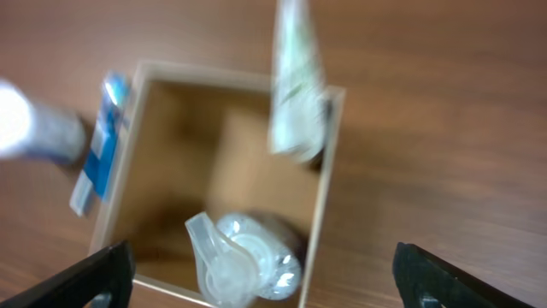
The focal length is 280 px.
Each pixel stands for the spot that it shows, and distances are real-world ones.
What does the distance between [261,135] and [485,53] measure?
263 mm

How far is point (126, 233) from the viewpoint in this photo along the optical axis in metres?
0.28

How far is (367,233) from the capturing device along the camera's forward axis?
29.7cm

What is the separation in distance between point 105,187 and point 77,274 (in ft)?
1.09

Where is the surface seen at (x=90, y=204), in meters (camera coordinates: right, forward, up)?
(-0.238, 0.362, -0.068)

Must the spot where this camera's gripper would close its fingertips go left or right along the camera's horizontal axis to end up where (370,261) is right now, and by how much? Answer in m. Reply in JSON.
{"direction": "right", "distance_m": 0.106}

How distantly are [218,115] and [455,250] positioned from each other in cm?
29.8

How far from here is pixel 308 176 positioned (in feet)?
1.03

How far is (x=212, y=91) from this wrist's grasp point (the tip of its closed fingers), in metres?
0.22

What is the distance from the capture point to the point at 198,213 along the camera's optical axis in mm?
333

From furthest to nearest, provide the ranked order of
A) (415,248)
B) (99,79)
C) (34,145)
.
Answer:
(99,79)
(34,145)
(415,248)

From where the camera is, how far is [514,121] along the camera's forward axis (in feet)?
0.94

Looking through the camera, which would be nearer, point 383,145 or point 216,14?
point 383,145

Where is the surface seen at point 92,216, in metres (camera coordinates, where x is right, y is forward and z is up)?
(-0.233, 0.359, -0.083)

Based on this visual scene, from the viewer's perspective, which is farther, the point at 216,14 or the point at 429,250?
the point at 216,14

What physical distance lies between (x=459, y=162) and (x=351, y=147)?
0.11 m

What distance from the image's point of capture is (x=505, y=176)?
11.05 inches

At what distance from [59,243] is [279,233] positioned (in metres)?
0.29

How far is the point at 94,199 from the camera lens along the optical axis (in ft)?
1.19

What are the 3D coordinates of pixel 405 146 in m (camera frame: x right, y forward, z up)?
(0.147, 0.302, 0.007)

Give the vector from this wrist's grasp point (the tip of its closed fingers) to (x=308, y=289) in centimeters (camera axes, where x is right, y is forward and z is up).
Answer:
(4.1, 20.4, -11.3)

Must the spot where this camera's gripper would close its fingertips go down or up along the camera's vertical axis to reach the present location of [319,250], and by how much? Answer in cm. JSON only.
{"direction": "down", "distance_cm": 7.1}

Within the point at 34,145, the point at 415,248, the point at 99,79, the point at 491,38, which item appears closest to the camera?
the point at 415,248

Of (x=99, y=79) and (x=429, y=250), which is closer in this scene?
(x=429, y=250)

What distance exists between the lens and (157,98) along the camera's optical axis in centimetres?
28.3

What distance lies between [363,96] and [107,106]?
1.095ft

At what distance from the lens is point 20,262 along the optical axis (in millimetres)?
368
